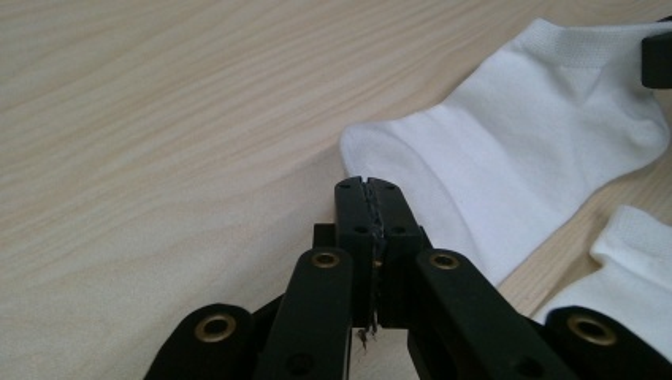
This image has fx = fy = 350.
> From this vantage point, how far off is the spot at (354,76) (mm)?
182 millimetres from the camera.
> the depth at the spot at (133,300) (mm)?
Depth: 116 millimetres.
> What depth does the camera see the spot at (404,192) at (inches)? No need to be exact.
It's about 5 inches away.
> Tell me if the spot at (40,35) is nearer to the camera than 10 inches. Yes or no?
Yes.
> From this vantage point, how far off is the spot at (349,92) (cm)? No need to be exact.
18 centimetres.
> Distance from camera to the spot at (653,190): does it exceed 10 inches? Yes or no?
No.
